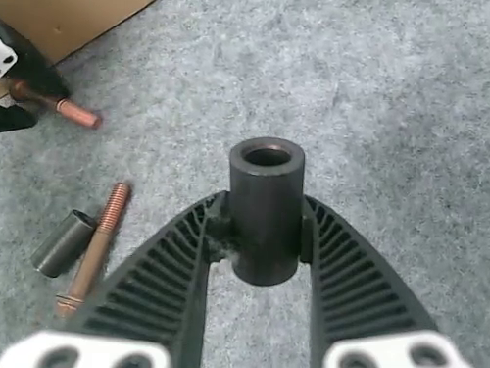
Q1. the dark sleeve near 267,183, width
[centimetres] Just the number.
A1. 1.9

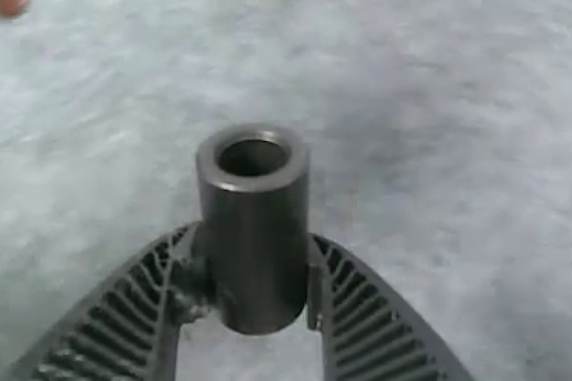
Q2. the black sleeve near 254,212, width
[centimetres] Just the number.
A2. 2.0

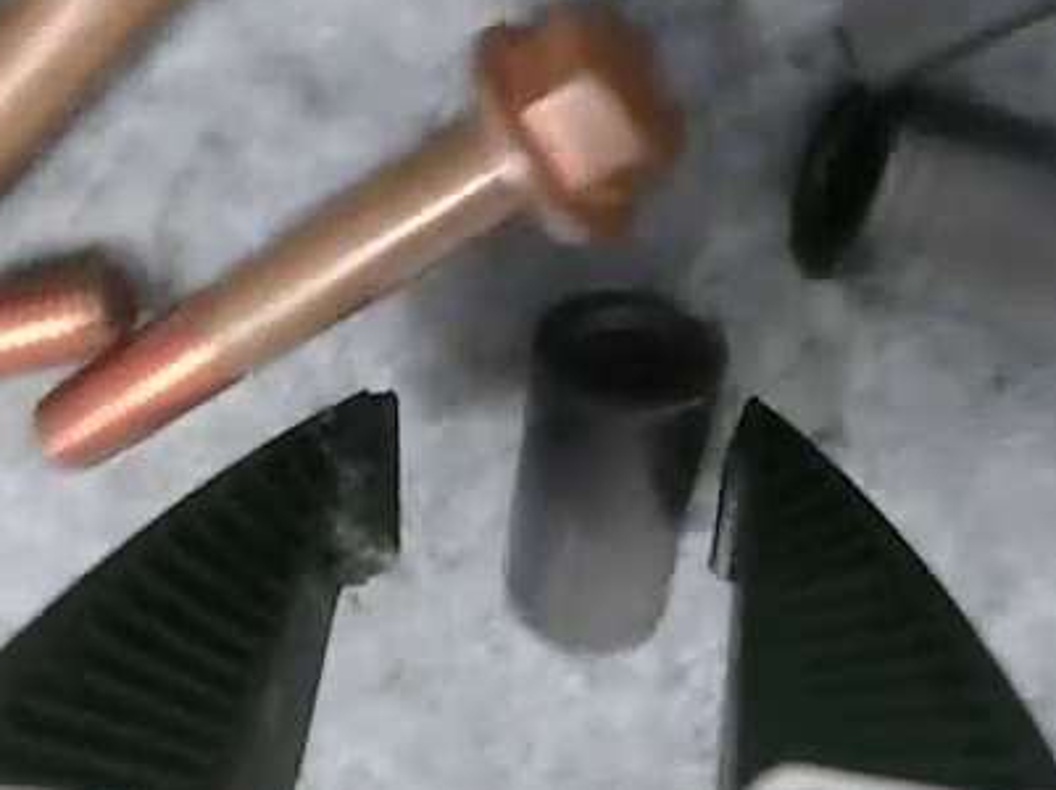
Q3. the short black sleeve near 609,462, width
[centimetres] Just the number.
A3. 1.8

